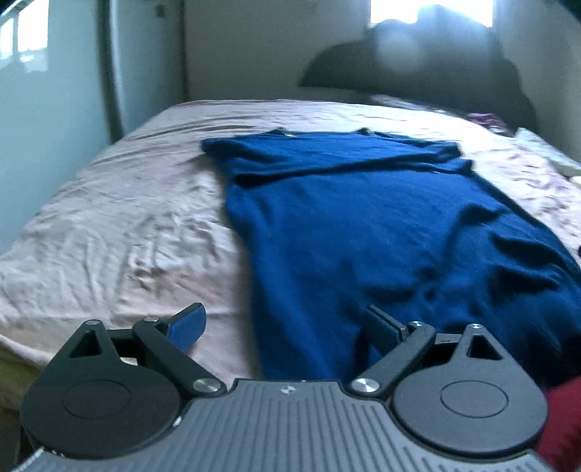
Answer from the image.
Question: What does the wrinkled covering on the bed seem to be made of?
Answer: Woven fabric, perhaps cotton

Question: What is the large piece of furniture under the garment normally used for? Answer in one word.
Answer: Sleeping

Question: Is the spot at pixel [364, 193] farther from the camera than the dark blue T-shirt seen at [363, 225], or is it the other way around?
Answer: the spot at pixel [364, 193]

Question: Estimate depth: the spot at pixel [250, 326]. Report lengths in inches.
Answer: 6.3in

Question: am i right that the pale pink bed sheet seen at [127, 225] is further from camera than the dark headboard seen at [417, 72]
Return a boolean.
Answer: false

Question: Please report the distance between the lens and the spot at pixel [473, 335]. Report lengths in inches.
Answer: 3.1in

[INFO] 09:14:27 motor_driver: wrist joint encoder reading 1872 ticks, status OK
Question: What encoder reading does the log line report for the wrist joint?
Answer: 1872 ticks

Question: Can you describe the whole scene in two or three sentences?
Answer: A blue garment is spread out on a bed covered with a pale, wrinkled sheet. A dark, curved headboard stands at the far end in front of a bright window. Black gripper parts with blue pieces on them reach in from the bottom of the view.

